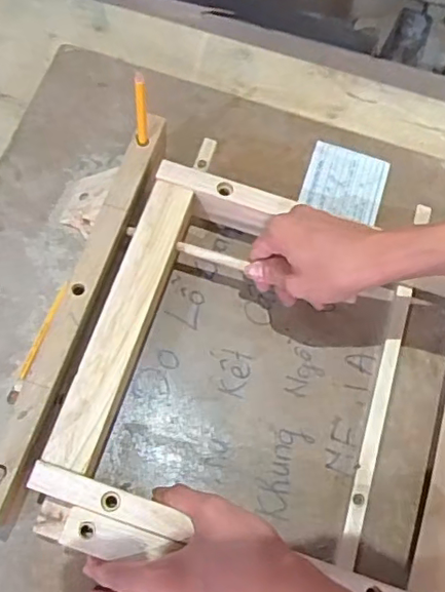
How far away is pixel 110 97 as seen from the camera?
0.601 metres

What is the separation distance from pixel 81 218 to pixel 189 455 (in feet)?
0.752

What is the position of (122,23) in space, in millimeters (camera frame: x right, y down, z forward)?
(-110, -299, 651)

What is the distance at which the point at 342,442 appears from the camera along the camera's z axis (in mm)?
491

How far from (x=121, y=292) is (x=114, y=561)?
7.85 inches

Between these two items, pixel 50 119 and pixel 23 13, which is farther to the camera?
pixel 23 13

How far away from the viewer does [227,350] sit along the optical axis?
0.512 m

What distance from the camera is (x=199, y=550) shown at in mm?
371

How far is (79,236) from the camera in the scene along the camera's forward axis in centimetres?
53.7

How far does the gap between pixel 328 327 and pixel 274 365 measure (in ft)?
0.205

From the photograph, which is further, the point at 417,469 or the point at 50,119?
the point at 50,119

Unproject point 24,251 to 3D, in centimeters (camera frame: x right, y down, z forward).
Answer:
(-18.2, -4.0, 52.8)

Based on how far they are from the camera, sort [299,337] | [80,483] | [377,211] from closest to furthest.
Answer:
[80,483]
[299,337]
[377,211]

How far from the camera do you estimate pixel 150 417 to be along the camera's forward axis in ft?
1.577

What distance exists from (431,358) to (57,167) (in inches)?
15.43

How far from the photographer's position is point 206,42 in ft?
2.154

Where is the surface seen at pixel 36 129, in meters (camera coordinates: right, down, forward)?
(-0.185, -0.165, 0.579)

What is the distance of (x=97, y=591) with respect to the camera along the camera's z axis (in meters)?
0.421

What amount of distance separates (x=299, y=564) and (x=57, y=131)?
452 millimetres

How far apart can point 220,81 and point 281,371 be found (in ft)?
1.070

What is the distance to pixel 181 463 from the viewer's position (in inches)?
18.42

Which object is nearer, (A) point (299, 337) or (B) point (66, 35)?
(A) point (299, 337)

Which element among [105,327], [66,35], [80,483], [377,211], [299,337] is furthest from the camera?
[66,35]
